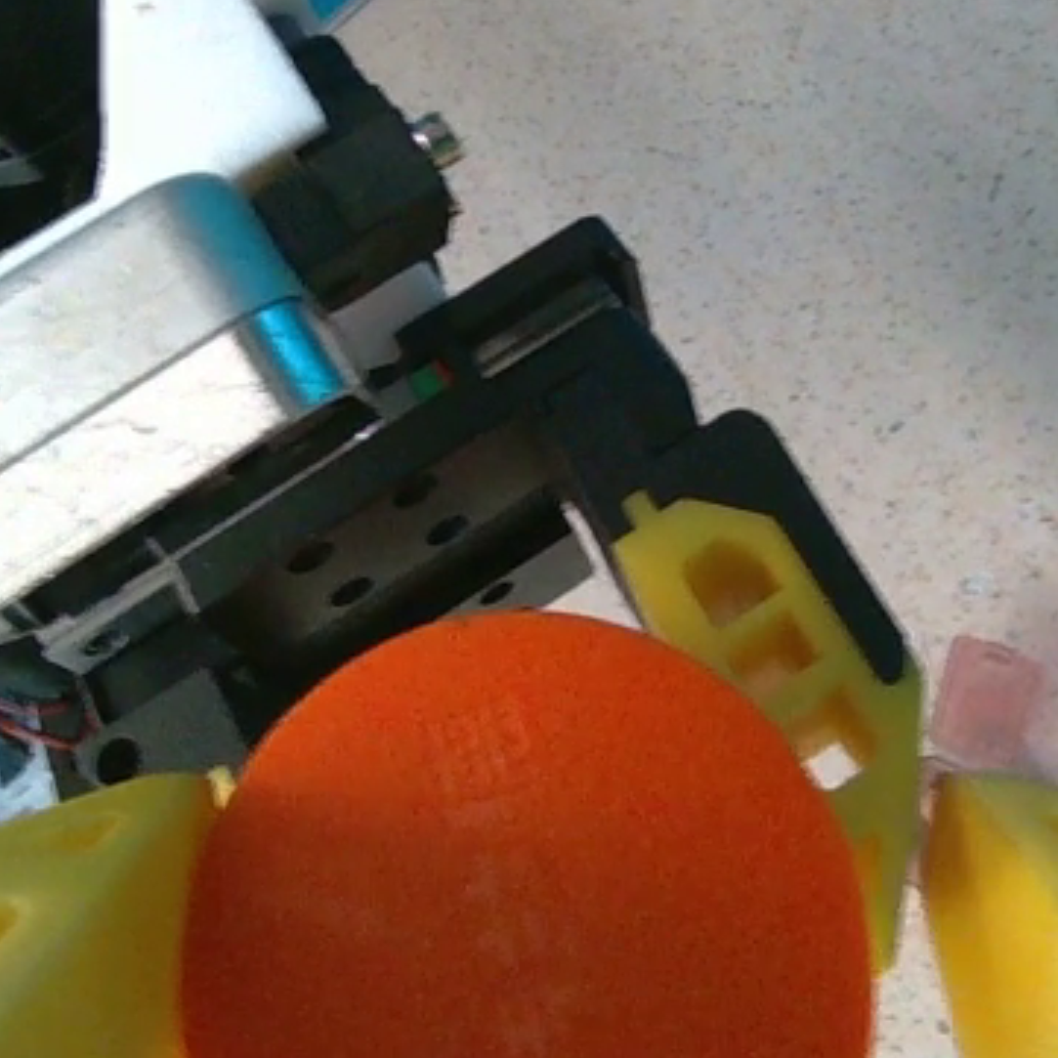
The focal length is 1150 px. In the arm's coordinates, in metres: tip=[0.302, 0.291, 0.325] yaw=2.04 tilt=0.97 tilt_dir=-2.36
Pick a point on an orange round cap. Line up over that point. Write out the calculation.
Orange round cap: pixel (526, 860)
Where the gripper would land: (575, 830)
Offset right in the image ≈ 0.003 m
Offset up in the image ≈ -0.004 m
Image right, in the arm's axes = (cos(yaw), sin(yaw)) = (cos(2.04), sin(2.04)) = (-0.452, 0.892)
Image up, in the arm's axes = (-sin(yaw), cos(yaw)) = (-0.892, -0.452)
Move = offset right * image right + offset up * image up = 0.003 * (-0.452, 0.892) + (-0.004) * (-0.892, -0.452) = (0.002, 0.004) m
Target = tip + move = (0.302, 0.291) + (0.002, 0.004) = (0.304, 0.295) m
Length of the move = sqrt(0.002^2 + 0.004^2) = 0.004 m
Lined up before the move (within 0.02 m)? 0.004 < 0.02, so yes
